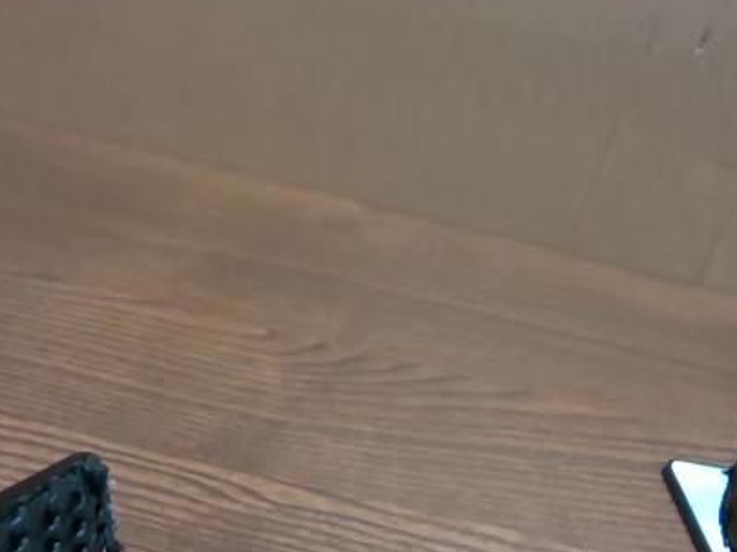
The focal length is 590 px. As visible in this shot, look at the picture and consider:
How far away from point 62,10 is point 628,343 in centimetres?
61.0

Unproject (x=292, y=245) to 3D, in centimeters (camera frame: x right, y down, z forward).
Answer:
(-6.4, -2.7, 51.5)

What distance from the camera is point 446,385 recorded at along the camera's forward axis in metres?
0.392

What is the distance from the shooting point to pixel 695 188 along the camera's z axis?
574mm

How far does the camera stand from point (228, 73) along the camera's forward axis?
590mm

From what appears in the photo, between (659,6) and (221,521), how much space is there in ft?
1.752

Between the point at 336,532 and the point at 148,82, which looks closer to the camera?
the point at 336,532

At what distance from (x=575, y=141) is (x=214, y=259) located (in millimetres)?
359

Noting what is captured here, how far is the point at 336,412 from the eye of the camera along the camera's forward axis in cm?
35.2

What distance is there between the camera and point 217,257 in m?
0.474

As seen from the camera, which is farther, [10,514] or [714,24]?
[714,24]

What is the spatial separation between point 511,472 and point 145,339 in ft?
0.777

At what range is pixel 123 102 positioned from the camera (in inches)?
24.36

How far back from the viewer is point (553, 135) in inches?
22.52

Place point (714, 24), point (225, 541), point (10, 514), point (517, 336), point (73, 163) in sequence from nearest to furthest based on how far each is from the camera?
point (10, 514)
point (225, 541)
point (517, 336)
point (714, 24)
point (73, 163)

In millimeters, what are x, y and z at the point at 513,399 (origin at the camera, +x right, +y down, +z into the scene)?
(97, 83, 392)

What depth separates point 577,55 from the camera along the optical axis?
0.536 metres

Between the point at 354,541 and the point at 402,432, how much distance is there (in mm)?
81

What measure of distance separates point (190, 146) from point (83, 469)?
584 millimetres

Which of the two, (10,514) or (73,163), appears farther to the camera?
(73,163)

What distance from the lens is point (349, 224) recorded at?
0.573 m

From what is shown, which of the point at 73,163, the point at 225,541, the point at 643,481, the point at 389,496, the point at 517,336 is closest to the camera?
the point at 225,541

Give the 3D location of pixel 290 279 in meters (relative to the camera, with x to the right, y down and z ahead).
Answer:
(-0.060, 0.003, 0.468)
